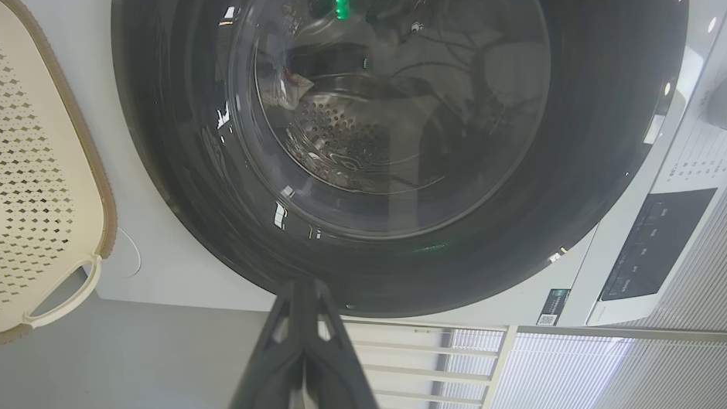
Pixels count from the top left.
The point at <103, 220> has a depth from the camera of 37.7 centimetres.
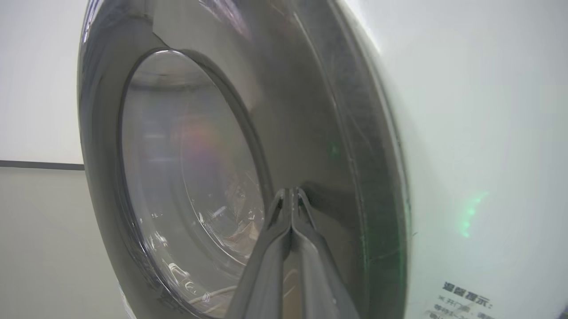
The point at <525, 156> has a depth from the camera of 7.2 centimetres.
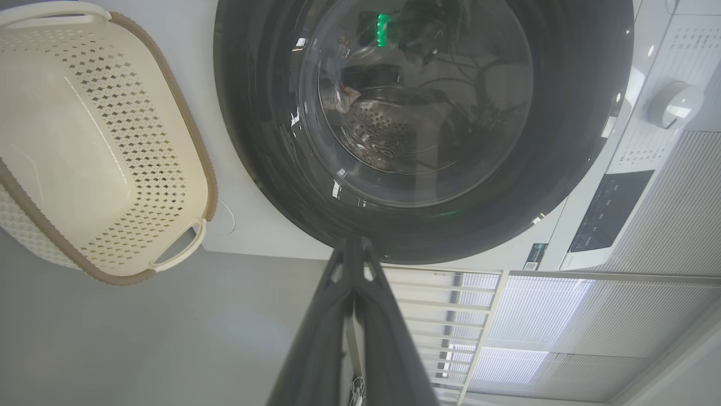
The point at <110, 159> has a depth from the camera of 38.5 centimetres.
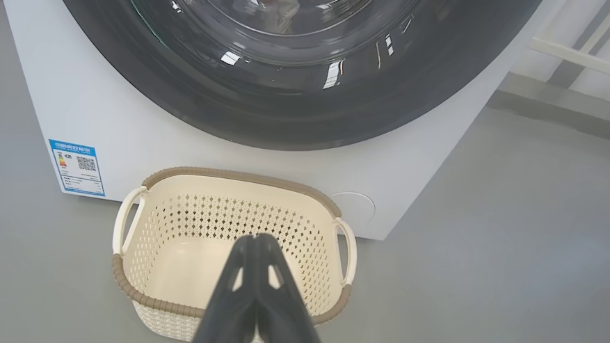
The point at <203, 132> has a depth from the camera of 44.3 centimetres.
